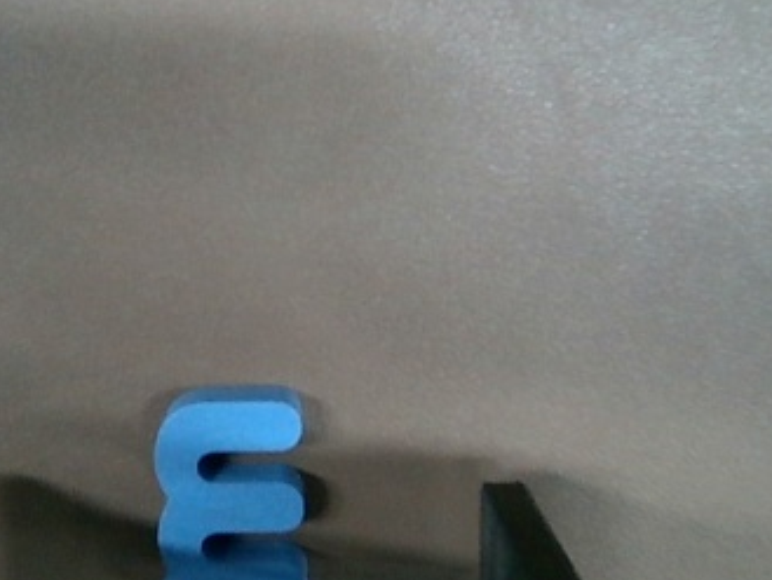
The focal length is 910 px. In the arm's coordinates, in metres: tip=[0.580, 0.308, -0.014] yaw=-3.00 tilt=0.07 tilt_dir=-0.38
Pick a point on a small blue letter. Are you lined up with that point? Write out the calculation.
Small blue letter: at (221, 564)
Spot straight below the gripper: (217, 498)
Error right in the image ≈ 0.002 m
Error up in the image ≈ -0.004 m
Image right, in the arm's axes = (cos(yaw), sin(yaw)) = (cos(-3.00), sin(-3.00)) = (-0.990, -0.141)
Image up, in the arm's axes = (-sin(yaw), cos(yaw)) = (0.141, -0.990)
Move = error right × image right + error up × image up = 0.002 × (-0.990, -0.141) + (-0.004) × (0.141, -0.990) = (-0.003, 0.004) m
Target = tip + move = (0.580, 0.308) + (-0.003, 0.004) = (0.577, 0.312) m
Distance to move = √((-0.003)² + 0.004²) = 0.005 m
Lined up (within 0.02 m)? 0.005 < 0.02, so yes
